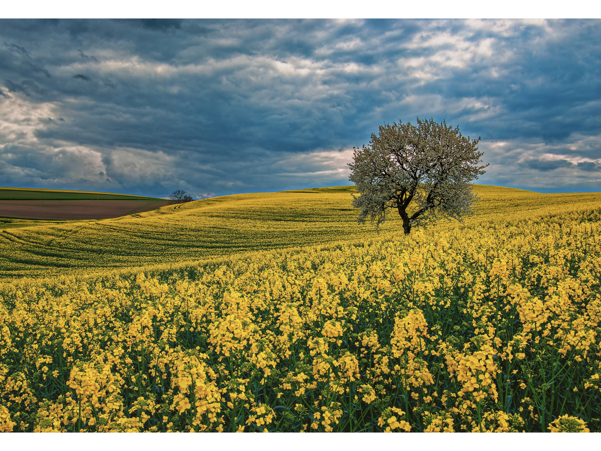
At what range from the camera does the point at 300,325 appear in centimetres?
434

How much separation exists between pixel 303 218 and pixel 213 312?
30115 mm

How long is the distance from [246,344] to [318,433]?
1.27 metres

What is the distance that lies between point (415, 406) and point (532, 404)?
3.64 feet

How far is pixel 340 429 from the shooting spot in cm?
329

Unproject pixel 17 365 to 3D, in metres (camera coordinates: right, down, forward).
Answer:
(-4.46, 2.21, 4.68)

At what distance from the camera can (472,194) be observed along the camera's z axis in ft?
67.2

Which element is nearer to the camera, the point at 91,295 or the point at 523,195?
the point at 91,295

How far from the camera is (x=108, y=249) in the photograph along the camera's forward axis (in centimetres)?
2457

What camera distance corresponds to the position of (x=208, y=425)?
10.5 feet

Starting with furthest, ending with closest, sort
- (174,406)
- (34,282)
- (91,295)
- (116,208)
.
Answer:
(116,208)
(34,282)
(91,295)
(174,406)

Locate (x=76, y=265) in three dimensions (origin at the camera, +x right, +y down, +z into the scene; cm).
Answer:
(-1594, 286, 2140)

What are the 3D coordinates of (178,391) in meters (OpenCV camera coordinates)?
(-1.60, 2.15, 4.01)

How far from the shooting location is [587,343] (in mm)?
3573

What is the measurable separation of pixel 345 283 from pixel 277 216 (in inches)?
1224

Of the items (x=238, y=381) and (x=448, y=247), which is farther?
(x=448, y=247)

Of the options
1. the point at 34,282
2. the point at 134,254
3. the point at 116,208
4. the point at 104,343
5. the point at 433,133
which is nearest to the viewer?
the point at 104,343

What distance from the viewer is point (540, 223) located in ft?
50.9

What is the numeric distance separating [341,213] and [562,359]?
33.3 m

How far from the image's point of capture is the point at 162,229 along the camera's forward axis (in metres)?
30.7

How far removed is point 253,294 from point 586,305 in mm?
5417

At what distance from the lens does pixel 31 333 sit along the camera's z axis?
18.6 ft
